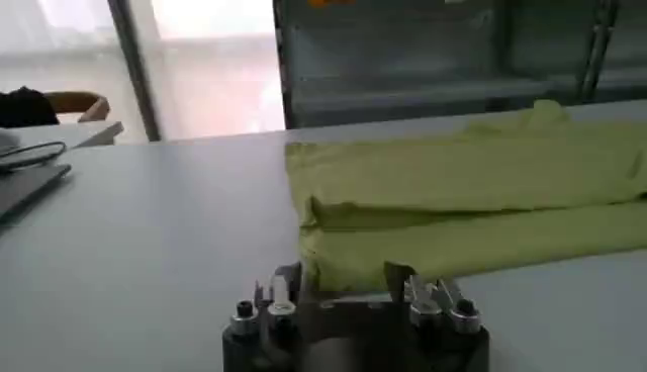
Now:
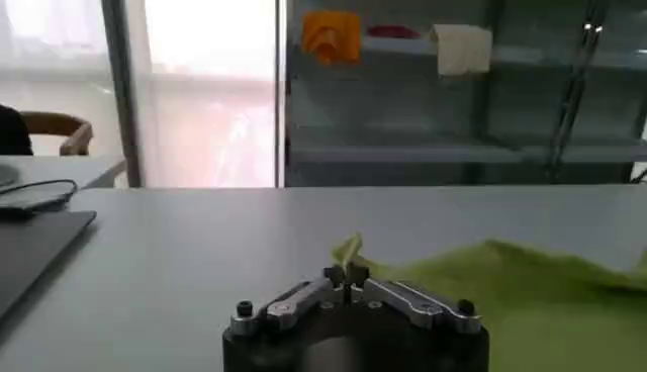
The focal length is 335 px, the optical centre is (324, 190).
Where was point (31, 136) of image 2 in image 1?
[58, 116]
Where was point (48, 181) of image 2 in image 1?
[41, 145]
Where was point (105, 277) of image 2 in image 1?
[62, 217]
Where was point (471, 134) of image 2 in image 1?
[493, 70]
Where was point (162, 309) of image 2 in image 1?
[102, 240]
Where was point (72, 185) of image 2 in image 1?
[61, 146]
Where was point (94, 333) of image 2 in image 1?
[34, 261]
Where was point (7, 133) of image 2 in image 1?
[38, 114]
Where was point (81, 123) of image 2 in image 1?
[97, 99]
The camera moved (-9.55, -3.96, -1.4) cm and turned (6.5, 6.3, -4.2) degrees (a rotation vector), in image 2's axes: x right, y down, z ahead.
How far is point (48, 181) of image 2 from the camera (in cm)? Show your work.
Same point in image 1: (41, 145)
Lens distortion: small
Corrected for the turn = (41, 145) rotated by (-6.5, -6.3, 4.2) degrees = (-21, 157)
Disparity in x = -21 − 48 = -69 px
Pixels from centre = -21 − 324 = -345 px
Depth = (focal length × move right − pixels from centre × move ahead) / disparity = (335 × (-9.55) − (-345) × (-1.4)) / (-69) = (-3199.25 − 483) / (-69) = -3682.25 / (-69) = 53.4 cm
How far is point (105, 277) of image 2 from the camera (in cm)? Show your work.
Same point in image 1: (62, 217)
Lens distortion: small
Corrected for the turn = (62, 217) rotated by (-6.5, -6.3, 4.2) degrees = (-10, 237)
Disparity in x = -10 − 105 = -115 px
Pixels from centre = -10 − 324 = -334 px
Depth = (focal length × move right − pixels from centre × move ahead) / disparity = (335 × (-9.55) − (-334) × (-1.4)) / (-115) = (-3199.25 − 467.6) / (-115) = -3666.85 / (-115) = 31.9 cm
